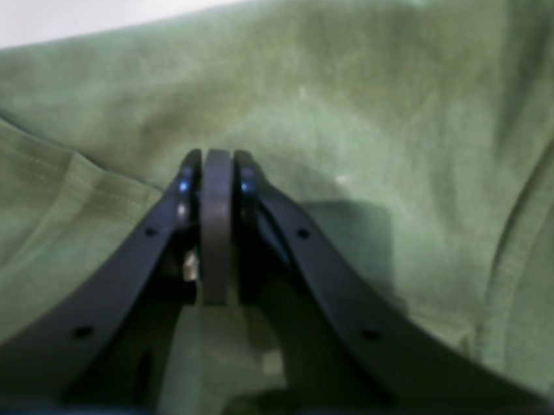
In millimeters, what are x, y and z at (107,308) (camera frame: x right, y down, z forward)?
(-29, 18, 58)

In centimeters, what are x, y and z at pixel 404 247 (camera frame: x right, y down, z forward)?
(3.9, 1.3, 11.8)

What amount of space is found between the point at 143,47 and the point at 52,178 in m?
0.062

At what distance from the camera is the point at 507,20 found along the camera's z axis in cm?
12.5

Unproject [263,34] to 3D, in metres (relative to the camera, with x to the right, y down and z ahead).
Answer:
(-0.005, -0.063, 0.129)

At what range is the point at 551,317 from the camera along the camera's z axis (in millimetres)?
133

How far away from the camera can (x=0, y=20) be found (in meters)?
0.141

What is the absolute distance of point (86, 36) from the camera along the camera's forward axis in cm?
13.7

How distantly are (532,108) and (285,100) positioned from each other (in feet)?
0.254

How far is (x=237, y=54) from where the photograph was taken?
131 mm

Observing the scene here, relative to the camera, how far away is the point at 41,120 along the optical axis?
125mm

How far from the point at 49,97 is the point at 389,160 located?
0.130m

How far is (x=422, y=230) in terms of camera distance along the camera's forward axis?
11.9 centimetres

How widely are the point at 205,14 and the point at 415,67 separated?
0.255ft

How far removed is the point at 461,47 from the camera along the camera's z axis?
0.417 ft

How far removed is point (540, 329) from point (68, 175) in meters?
0.170

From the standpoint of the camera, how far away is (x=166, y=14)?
13.6cm

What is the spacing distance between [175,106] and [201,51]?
2.5cm
